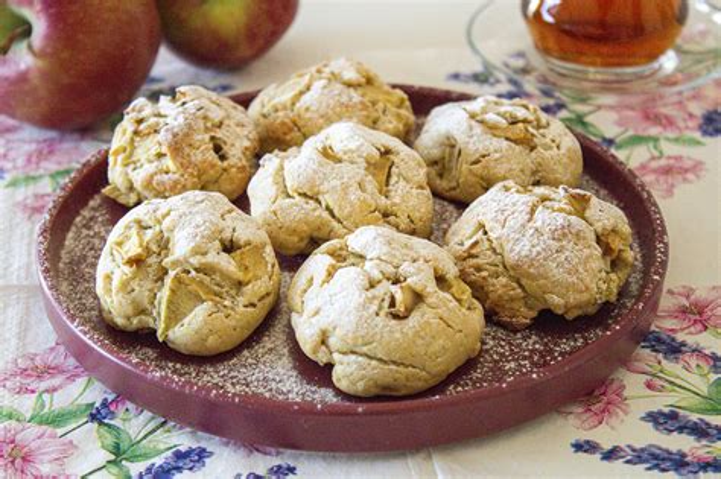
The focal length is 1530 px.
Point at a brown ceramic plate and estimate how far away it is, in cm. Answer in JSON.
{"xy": [301, 387], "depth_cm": 56.3}
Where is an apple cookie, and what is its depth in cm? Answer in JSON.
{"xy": [384, 312], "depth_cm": 55.4}
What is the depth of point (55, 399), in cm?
58.7
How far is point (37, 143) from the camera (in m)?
0.763
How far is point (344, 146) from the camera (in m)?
0.630
